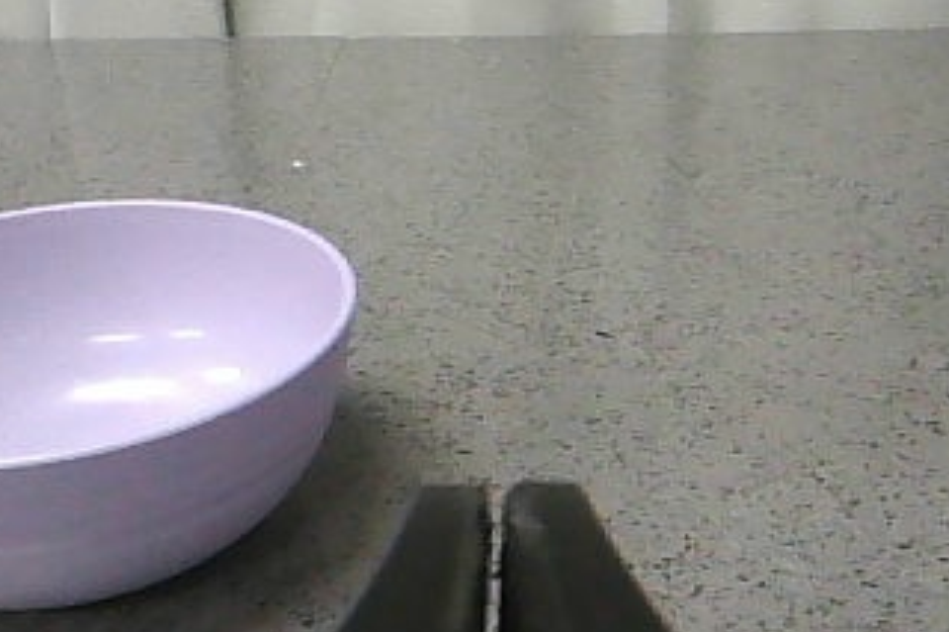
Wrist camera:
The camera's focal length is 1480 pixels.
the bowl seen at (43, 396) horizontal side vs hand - Left
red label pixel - Red label not found
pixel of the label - Label not found
